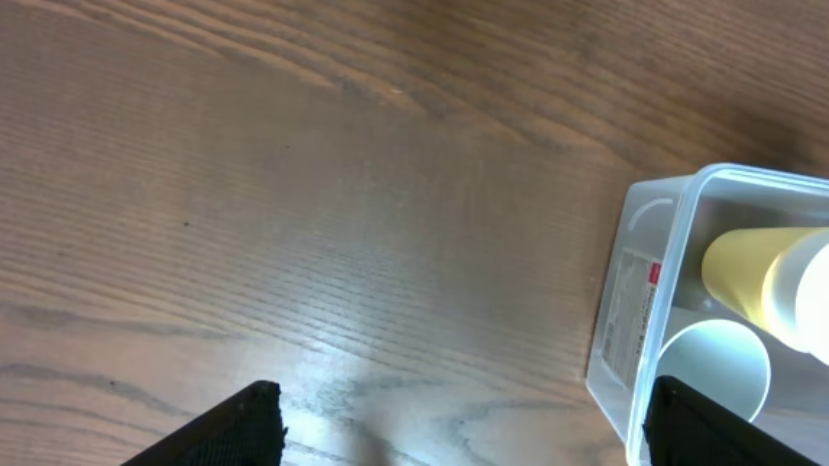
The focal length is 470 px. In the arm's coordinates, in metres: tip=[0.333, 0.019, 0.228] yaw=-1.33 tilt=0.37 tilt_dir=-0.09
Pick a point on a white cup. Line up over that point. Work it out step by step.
White cup: at (713, 352)
Going straight down, the gripper lands at: (410, 249)
Offset right in the picture ≈ 0.180 m
Offset up in the picture ≈ -0.055 m
Picture right, in the arm's axes = (cos(yaw), sin(yaw)) = (cos(-1.33), sin(-1.33)) = (0.238, -0.971)
Picture up, in the arm's axes = (-sin(yaw), cos(yaw)) = (0.971, 0.238)
Move = offset right × picture right + offset up × picture up = 0.180 × (0.238, -0.971) + (-0.055) × (0.971, 0.238) = (-0.011, -0.188) m
Target = tip + move = (0.333, 0.019) + (-0.011, -0.188) = (0.322, -0.169) m
Length of the move = √((-0.011)² + (-0.188)²) = 0.188 m
Already lined up (within 0.02 m)? 0.188 ≥ 0.02, so no
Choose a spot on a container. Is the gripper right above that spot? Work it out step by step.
Container: at (819, 416)
Going straight down, the gripper lands at: (410, 249)
Offset right in the picture ≈ 0.336 m
Offset up in the picture ≈ -0.141 m
Picture right, in the arm's axes = (cos(yaw), sin(yaw)) = (cos(-1.33), sin(-1.33)) = (0.238, -0.971)
Picture up, in the arm's axes = (-sin(yaw), cos(yaw)) = (0.971, 0.238)
Move = offset right × picture right + offset up × picture up = 0.336 × (0.238, -0.971) + (-0.141) × (0.971, 0.238) = (-0.057, -0.360) m
Target = tip + move = (0.333, 0.019) + (-0.057, -0.360) = (0.276, -0.341) m
Length of the move = √((-0.057)² + (-0.360)²) = 0.364 m
Lined up (within 0.02 m)? 0.364 ≥ 0.02, so no
